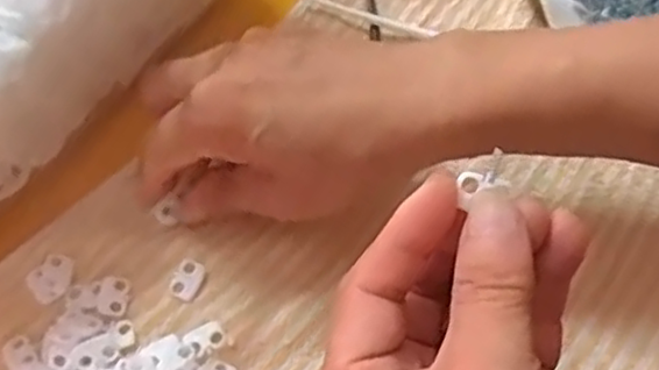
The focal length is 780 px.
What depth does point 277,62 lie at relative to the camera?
31.3cm

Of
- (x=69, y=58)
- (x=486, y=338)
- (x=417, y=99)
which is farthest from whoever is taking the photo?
(x=69, y=58)

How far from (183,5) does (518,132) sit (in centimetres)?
18.4

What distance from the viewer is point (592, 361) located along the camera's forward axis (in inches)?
12.93

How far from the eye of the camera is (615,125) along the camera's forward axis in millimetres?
306

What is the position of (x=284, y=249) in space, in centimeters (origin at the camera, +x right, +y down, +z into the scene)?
(-2.0, 2.9, 35.2)

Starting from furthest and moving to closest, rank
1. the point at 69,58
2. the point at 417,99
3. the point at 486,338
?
1. the point at 69,58
2. the point at 417,99
3. the point at 486,338

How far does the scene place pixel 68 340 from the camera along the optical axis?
1.063ft

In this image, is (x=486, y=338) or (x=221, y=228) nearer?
(x=486, y=338)

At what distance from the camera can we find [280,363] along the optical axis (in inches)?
13.15

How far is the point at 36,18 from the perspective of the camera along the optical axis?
30.8 centimetres

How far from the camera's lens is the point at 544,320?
0.807ft

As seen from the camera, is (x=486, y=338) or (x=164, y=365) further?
(x=164, y=365)

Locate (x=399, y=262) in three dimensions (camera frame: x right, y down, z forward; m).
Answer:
(0.021, 0.023, 0.235)

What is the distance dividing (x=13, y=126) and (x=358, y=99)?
0.487ft

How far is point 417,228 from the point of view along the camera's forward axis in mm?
233

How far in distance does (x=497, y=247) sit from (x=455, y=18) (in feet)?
0.794

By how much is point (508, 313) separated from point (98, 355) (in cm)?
18.9

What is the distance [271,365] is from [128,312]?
0.223 ft

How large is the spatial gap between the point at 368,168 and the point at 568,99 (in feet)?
0.257

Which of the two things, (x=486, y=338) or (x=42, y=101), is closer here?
(x=486, y=338)

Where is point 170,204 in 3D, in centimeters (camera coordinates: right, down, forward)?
(-7.4, 0.9, 36.5)

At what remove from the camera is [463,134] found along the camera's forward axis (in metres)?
0.302
